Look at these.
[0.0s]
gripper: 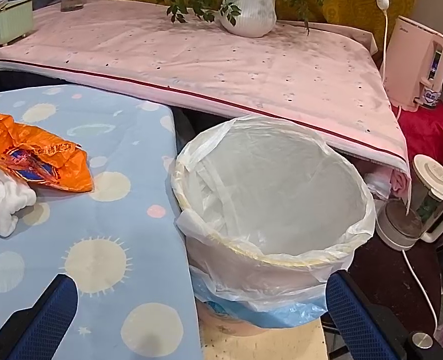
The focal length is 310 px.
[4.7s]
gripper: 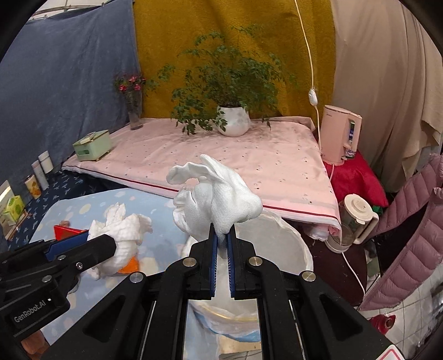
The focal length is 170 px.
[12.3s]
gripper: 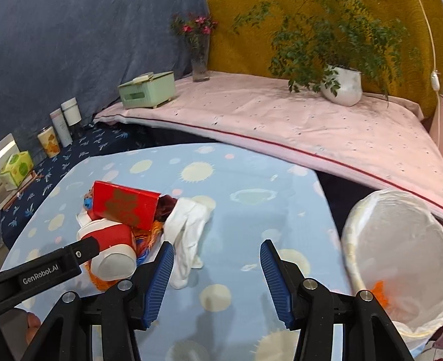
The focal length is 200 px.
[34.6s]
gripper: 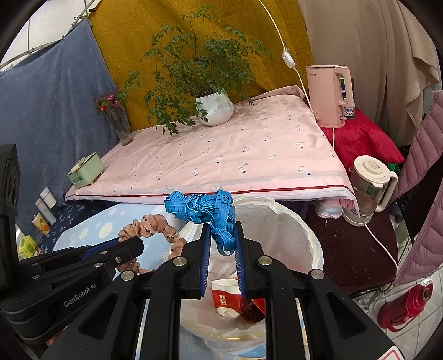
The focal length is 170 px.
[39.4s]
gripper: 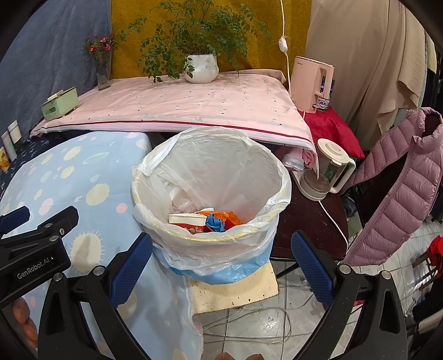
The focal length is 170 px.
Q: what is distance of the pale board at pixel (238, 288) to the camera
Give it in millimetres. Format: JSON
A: {"answer_mm": 363}
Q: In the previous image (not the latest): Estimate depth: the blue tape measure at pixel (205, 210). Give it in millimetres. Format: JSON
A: {"answer_mm": 119}
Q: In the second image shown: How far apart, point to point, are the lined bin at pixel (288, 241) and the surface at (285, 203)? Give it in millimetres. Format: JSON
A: {"answer_mm": 88}
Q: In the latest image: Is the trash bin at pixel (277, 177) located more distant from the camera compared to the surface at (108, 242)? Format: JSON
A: {"answer": true}
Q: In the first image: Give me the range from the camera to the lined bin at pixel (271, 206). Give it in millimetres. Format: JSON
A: {"answer_mm": 530}
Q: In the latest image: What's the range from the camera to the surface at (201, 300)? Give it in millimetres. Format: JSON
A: {"answer_mm": 339}
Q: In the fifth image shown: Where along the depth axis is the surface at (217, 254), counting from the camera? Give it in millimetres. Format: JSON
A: {"answer_mm": 195}
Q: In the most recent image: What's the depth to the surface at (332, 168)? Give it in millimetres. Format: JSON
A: {"answer_mm": 517}
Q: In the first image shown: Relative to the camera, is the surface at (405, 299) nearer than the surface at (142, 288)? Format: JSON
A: {"answer": false}
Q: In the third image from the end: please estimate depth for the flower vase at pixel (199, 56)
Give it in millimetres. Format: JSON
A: {"answer_mm": 961}
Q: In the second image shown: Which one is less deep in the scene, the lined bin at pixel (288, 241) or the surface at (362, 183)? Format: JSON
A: {"answer": "lined bin at pixel (288, 241)"}
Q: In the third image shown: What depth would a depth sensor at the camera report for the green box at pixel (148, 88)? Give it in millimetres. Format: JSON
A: {"answer_mm": 593}
